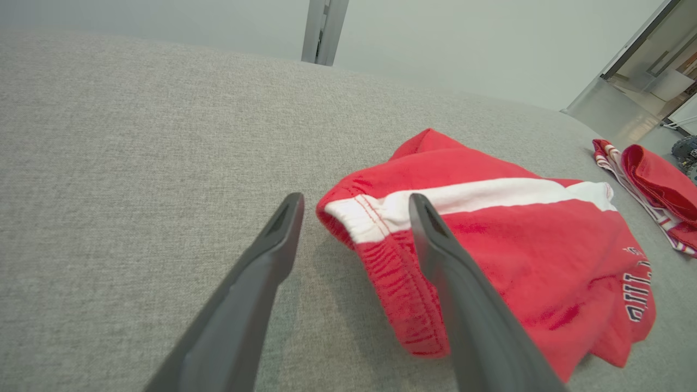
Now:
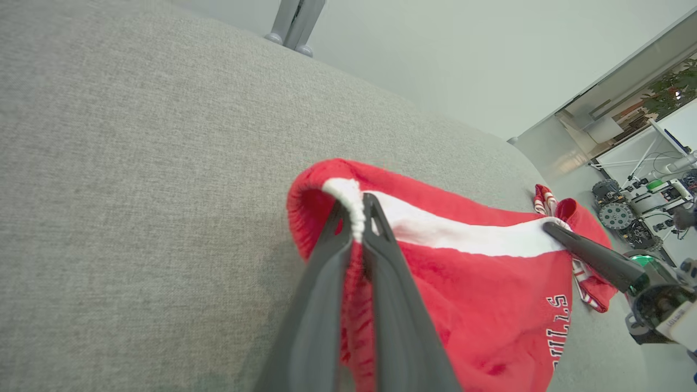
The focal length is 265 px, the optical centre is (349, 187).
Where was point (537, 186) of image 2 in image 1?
[594, 141]
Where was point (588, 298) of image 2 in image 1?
[682, 246]
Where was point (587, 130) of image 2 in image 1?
[649, 90]
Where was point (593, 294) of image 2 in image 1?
[687, 241]
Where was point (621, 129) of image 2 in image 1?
[690, 80]
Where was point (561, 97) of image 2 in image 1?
[604, 55]
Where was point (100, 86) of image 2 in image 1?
[184, 109]
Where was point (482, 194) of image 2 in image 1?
[532, 154]
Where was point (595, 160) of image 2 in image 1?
[668, 119]
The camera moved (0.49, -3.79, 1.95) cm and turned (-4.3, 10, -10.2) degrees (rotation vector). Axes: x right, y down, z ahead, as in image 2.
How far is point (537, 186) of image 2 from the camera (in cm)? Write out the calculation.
Match in image 1: (594, 141)
Lens distortion: too large to triangulate
Estimated depth ≈ 42.1 cm
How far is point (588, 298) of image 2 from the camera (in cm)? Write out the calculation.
Match in image 1: (682, 246)
Lens distortion: too large to triangulate
Estimated depth ≈ 33.5 cm
